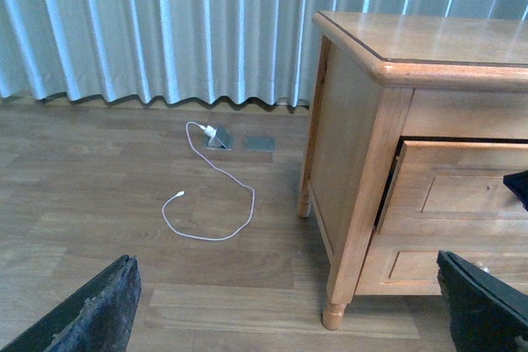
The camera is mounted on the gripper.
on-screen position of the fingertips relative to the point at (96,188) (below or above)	below
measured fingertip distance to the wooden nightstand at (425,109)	419 mm
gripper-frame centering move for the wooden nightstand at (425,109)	right: 209 mm, down: 60 mm
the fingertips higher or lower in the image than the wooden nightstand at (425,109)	lower
